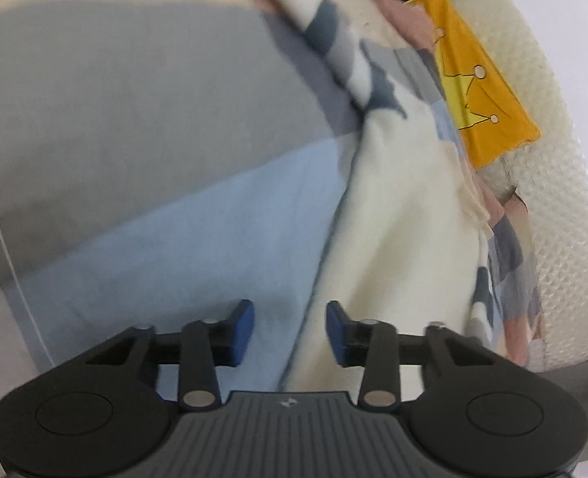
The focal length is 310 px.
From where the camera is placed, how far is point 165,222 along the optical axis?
145 millimetres

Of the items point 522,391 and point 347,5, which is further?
point 347,5

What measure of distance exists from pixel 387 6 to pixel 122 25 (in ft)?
2.644

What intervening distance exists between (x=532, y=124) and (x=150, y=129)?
116.1 cm

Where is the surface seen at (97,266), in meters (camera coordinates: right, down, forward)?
(-0.087, 0.012, 0.116)

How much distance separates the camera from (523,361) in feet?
2.695

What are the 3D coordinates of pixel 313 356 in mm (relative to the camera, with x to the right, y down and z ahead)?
(13, 74, 184)

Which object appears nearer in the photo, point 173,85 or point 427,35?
point 173,85

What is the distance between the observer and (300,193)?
0.223 metres

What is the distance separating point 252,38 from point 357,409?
0.938 feet

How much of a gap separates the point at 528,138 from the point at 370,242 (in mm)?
997

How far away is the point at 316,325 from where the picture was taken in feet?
0.633

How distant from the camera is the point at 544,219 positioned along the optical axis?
90.9cm

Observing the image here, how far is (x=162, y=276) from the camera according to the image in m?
0.138

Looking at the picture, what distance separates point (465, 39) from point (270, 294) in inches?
42.23

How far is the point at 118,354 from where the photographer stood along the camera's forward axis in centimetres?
7.9

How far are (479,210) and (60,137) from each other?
0.677 metres

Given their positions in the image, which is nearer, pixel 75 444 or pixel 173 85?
pixel 75 444

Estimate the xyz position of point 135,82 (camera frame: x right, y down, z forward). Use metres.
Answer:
(-0.093, -0.093, 0.146)

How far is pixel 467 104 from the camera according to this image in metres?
0.796

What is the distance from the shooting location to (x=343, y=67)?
309 millimetres

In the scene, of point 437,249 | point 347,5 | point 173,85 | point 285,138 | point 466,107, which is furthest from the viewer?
point 466,107

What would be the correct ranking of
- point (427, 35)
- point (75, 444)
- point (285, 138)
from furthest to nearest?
point (427, 35) > point (285, 138) > point (75, 444)
